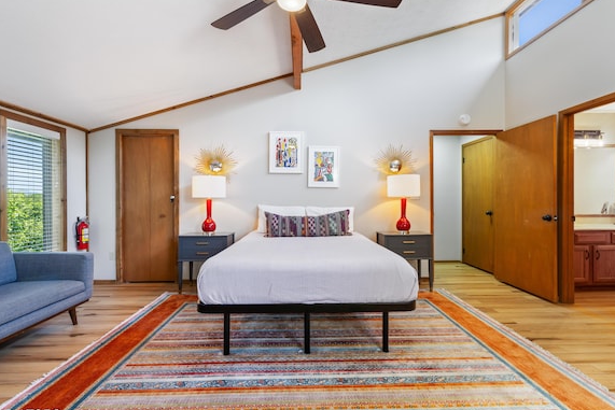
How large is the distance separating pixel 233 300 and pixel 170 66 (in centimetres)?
251

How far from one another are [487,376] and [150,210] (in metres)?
4.22

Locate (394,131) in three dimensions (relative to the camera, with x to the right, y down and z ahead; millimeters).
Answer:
(1208, -1013, 4416)

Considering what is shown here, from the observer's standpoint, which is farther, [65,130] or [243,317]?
[65,130]

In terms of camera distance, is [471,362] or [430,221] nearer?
[471,362]

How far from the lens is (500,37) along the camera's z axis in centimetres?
441

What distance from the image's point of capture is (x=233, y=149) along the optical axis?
4.38 meters

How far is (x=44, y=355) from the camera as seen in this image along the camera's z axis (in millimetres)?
2325

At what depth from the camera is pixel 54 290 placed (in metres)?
2.53

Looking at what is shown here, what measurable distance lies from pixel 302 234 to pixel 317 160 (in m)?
1.14

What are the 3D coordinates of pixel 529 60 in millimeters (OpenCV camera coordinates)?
(2747, -1786, 3949)

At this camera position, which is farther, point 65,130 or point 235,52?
point 65,130

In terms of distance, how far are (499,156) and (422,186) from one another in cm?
115

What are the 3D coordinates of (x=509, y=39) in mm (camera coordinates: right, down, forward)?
(2747, -2249, 4328)

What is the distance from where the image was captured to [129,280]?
4.43 m

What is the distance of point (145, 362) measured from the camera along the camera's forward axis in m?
2.20

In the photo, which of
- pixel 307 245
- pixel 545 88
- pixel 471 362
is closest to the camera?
pixel 471 362

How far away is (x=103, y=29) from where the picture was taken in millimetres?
2474

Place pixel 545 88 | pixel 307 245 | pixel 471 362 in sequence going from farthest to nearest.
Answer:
1. pixel 545 88
2. pixel 307 245
3. pixel 471 362

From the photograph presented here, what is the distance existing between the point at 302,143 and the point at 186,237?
1929mm

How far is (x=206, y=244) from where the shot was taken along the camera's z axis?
3.91m

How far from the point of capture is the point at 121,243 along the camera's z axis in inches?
173

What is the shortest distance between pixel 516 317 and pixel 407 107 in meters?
2.87
